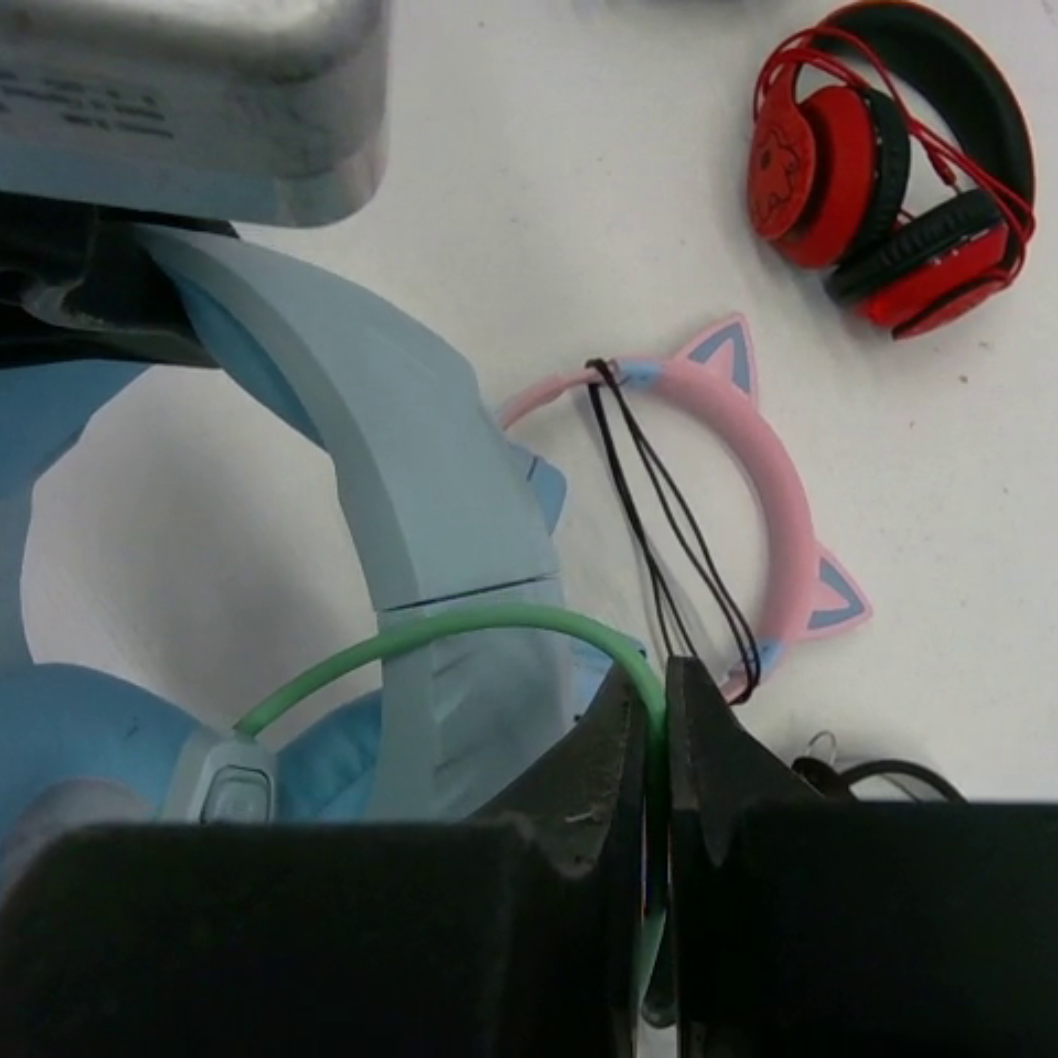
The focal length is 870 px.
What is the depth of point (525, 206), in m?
0.433
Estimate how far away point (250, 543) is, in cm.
38.3
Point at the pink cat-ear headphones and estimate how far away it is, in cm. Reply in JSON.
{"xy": [814, 600], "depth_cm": 43.8}
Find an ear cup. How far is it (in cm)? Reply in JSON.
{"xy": [970, 214], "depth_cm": 41.5}
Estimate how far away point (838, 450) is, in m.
0.478
